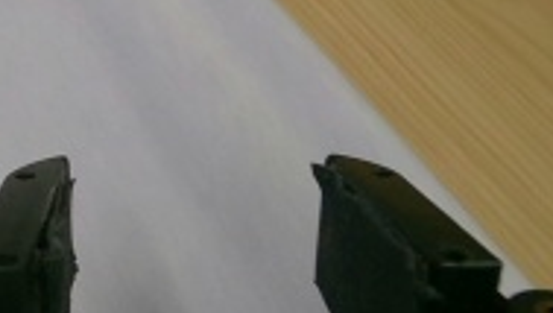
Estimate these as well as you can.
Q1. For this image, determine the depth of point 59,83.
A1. 19.2 cm.

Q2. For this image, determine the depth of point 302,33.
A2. 22.2 cm.

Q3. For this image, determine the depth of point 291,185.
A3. 19.0 cm.

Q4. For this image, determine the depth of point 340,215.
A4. 9.8 cm.

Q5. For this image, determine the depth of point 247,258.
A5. 17.6 cm.

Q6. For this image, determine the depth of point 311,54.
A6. 21.8 cm.

